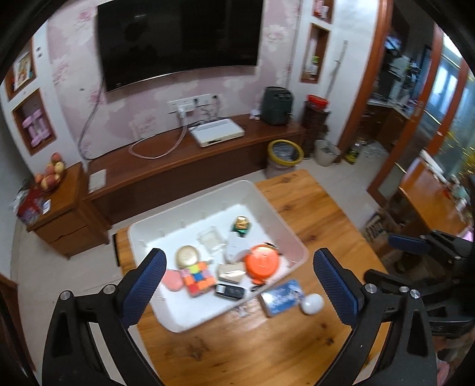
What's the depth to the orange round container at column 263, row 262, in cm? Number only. 36.5
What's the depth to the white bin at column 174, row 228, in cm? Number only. 42.4
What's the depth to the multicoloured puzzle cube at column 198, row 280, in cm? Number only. 31.8
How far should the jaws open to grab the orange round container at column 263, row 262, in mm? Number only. 77
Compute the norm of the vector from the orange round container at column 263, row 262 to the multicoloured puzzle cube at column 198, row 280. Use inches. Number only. 5.4
